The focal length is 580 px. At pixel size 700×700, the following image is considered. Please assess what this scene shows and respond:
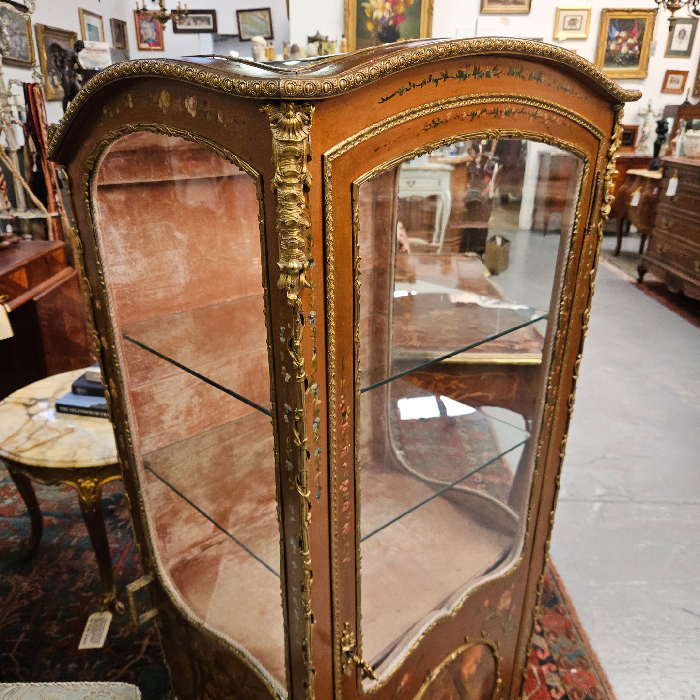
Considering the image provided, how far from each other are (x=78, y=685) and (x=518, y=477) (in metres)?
0.99

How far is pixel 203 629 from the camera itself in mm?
1212

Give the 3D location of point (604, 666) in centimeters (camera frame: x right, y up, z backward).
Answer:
(82, -102, -186)

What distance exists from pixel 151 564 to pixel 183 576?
0.08 metres

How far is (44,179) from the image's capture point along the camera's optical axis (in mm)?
3348

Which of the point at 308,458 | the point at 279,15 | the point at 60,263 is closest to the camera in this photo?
the point at 308,458

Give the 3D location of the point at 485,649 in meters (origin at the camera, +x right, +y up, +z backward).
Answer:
(0.32, -0.71, -1.38)

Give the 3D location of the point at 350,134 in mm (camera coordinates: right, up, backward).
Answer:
(1, 248, -667)

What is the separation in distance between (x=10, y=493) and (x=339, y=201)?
2692 mm

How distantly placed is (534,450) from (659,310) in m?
4.59

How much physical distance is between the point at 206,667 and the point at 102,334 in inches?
29.9

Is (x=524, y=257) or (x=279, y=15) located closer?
(x=524, y=257)

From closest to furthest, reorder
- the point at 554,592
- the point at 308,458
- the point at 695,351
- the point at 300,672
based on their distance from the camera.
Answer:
the point at 308,458
the point at 300,672
the point at 554,592
the point at 695,351

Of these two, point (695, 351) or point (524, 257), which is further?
point (695, 351)

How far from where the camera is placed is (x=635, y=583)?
7.24 ft

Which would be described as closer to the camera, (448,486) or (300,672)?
(300,672)

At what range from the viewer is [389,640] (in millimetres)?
1109

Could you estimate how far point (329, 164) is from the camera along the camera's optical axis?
25.9 inches

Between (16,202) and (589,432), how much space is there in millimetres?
3536

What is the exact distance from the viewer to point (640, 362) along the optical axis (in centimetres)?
410

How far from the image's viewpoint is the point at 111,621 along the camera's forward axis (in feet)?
6.54

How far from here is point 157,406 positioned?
1.25 meters

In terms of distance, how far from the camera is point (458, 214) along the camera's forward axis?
1.16 metres
